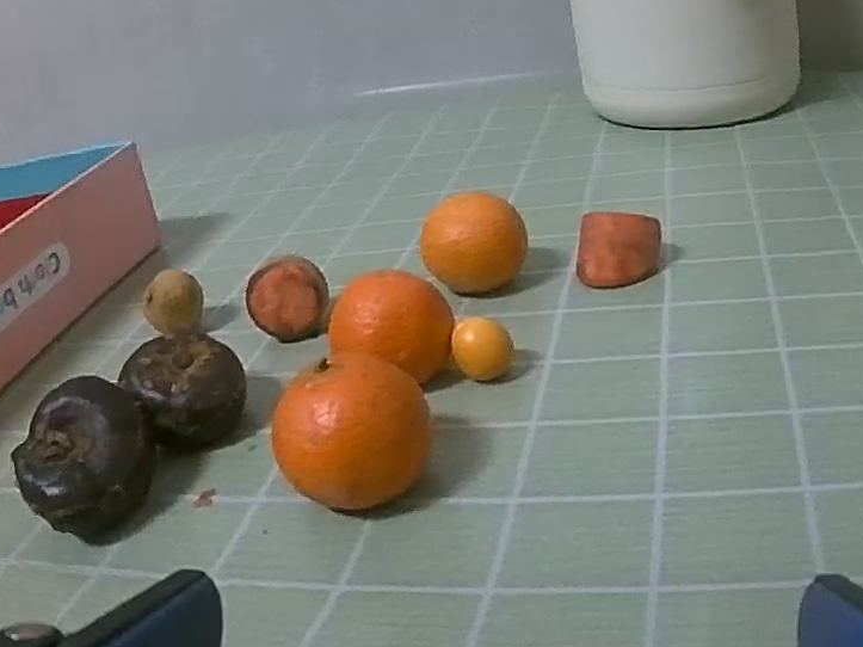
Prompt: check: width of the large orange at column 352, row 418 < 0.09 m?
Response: Yes

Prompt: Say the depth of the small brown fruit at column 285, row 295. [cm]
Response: 31.1

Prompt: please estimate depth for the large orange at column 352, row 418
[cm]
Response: 21.4

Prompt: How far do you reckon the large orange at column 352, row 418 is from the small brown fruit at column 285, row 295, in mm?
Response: 113

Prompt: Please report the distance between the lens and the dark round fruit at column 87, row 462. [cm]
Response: 23.1

